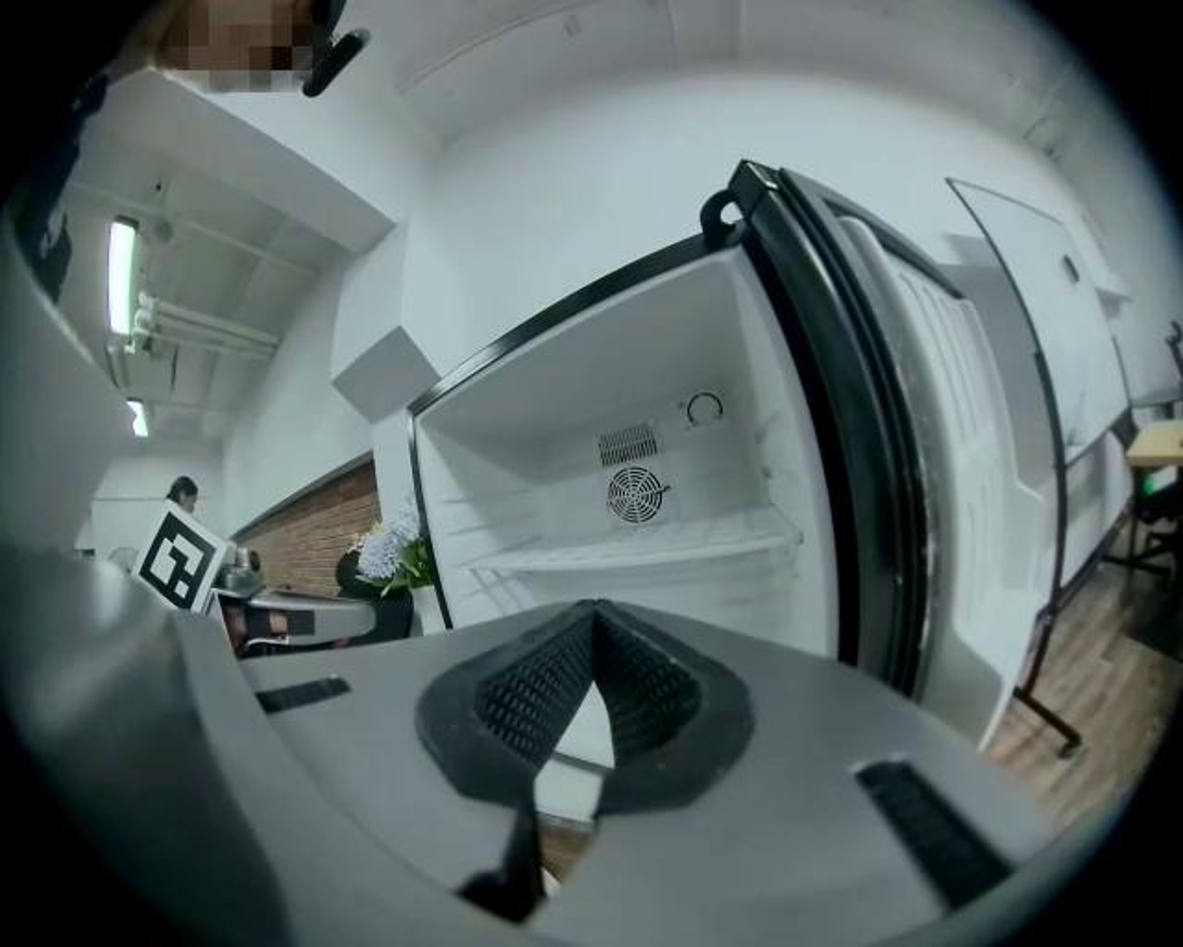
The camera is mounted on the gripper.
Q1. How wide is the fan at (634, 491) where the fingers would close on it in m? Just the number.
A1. 0.080

